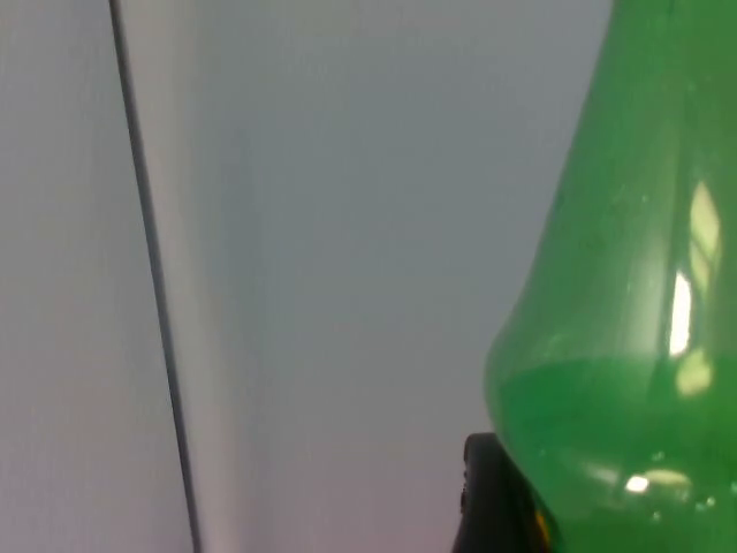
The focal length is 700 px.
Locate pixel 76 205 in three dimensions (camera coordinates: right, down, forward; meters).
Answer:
(-0.079, -0.022, 0.190)

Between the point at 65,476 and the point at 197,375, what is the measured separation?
0.150 ft

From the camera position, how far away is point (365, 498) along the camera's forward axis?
0.262 m

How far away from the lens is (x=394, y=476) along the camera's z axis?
26.7cm

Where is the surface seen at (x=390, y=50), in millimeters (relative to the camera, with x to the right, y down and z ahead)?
(6, -77, 228)

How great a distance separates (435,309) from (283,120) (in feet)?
0.294

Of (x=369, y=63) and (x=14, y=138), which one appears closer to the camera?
(x=14, y=138)

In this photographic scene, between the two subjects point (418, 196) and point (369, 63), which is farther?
point (418, 196)

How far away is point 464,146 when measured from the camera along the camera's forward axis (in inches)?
9.87

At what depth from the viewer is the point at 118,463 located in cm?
21.1

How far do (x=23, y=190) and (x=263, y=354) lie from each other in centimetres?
8.4

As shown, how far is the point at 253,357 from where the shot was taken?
0.226 m

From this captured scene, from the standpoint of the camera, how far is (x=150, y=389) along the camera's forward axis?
0.695 feet

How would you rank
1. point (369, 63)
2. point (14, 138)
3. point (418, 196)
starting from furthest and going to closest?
point (418, 196), point (369, 63), point (14, 138)

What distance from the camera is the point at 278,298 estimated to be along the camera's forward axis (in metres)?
0.226

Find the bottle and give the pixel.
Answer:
[622,346]

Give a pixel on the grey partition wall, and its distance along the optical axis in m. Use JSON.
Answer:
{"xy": [346, 230], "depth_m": 0.234}

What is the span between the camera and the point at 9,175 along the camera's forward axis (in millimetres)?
181

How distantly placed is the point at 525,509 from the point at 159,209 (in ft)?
0.479
